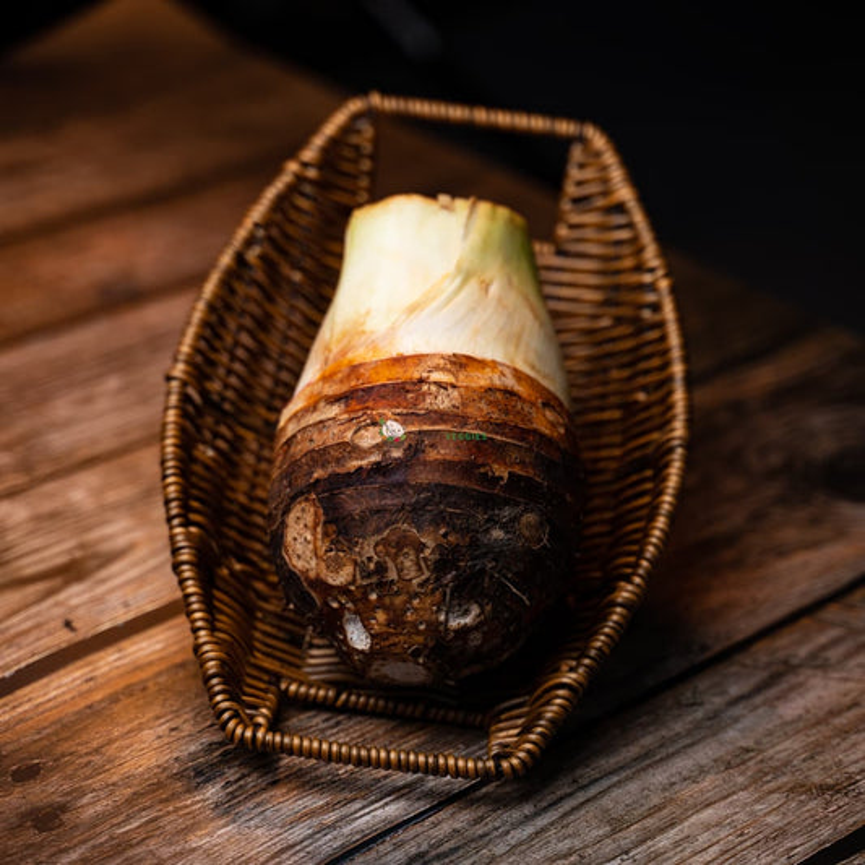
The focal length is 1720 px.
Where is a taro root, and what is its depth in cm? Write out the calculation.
Location: (430, 448)
Opposite edges: (416, 682), (445, 200)
Size in the image = sqrt((445 - 416)**2 + (682 - 200)**2) = 483 px
Real size ~ 18.2 cm
Distance from the camera = focal length * real size / size in the image = 1720 * 18.2 / 483 = 64.8 cm
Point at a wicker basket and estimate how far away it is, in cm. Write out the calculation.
Location: (265, 372)
Opposite edges: (289, 752), (552, 119)
Size in the image = sqrt((552 - 289)**2 + (752 - 119)**2) = 685 px
Real size ~ 29.5 cm
Distance from the camera = focal length * real size / size in the image = 1720 * 29.5 / 685 = 74.1 cm
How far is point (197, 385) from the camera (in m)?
0.72
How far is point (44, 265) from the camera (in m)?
0.96
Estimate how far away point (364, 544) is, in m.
0.63
